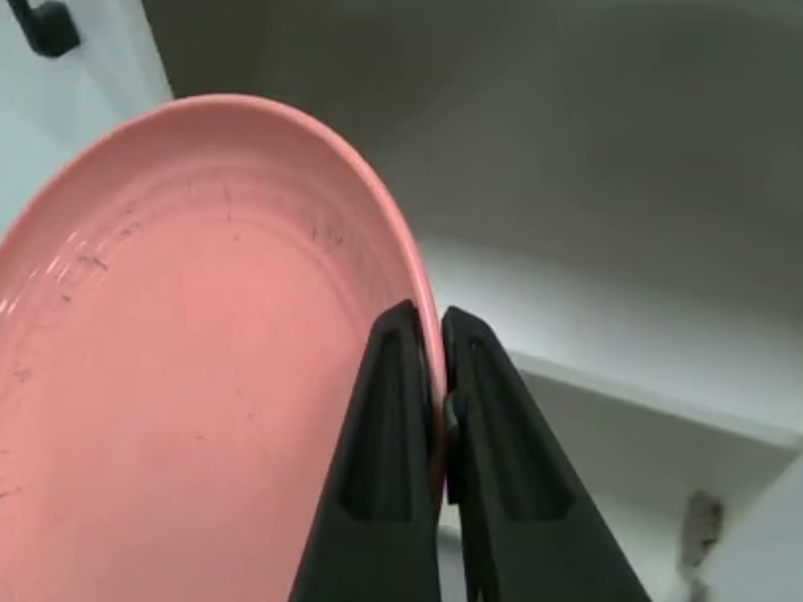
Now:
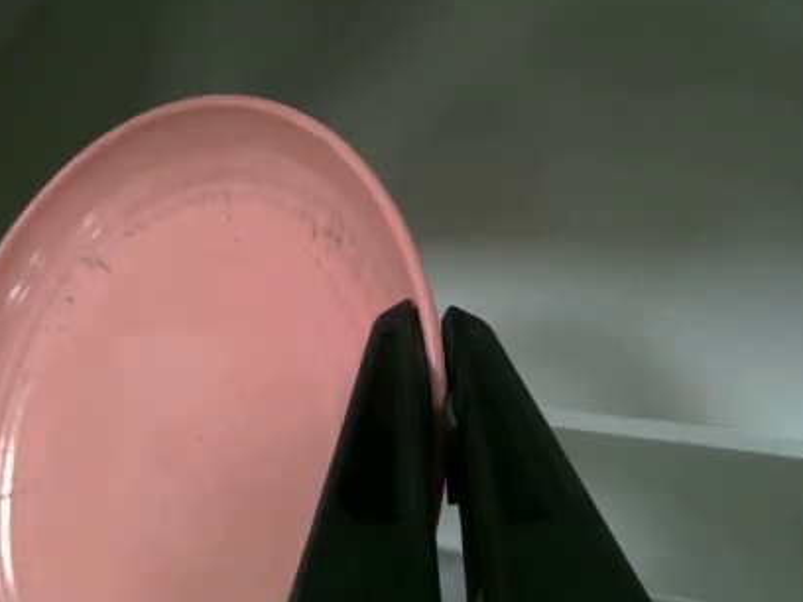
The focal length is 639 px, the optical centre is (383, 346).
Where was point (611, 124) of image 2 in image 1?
[603, 195]
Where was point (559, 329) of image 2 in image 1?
[550, 304]
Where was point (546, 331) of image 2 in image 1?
[541, 304]
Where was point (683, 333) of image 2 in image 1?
[625, 321]
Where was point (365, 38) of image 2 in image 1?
[445, 95]
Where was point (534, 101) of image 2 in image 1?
[557, 168]
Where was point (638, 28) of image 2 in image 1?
[631, 143]
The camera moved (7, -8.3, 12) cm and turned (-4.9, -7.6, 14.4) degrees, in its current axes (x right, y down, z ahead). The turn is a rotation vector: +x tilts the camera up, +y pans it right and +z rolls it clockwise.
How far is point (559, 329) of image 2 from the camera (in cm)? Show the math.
In image 1: (550, 304)
Lens distortion: small
Without the rotation = (550, 304) rotated by (4.9, 7.6, -14.4) degrees = (622, 192)
Shift in y = 192 − 329 = -137 px
Pixels from centre = 192 − 346 = -154 px
Depth = (focal length × move down − pixels from centre × move ahead) ÷ shift = (639 × (-8.3) − (-154) × 12) ÷ (-137) = (-5303.7 − (-1848)) ÷ (-137) = -3455.7 ÷ (-137) = 25.2 cm
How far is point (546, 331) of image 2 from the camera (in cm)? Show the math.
In image 1: (541, 304)
Lens distortion: small
Without the rotation = (541, 304) rotated by (4.9, 7.6, -14.4) degrees = (613, 195)
Shift in y = 195 − 331 = -136 px
Pixels from centre = 195 − 346 = -151 px
Depth = (focal length × move down − pixels from centre × move ahead) ÷ shift = (639 × (-8.3) − (-151) × 12) ÷ (-136) = (-5303.7 − (-1812)) ÷ (-136) = -3491.7 ÷ (-136) = 25.7 cm
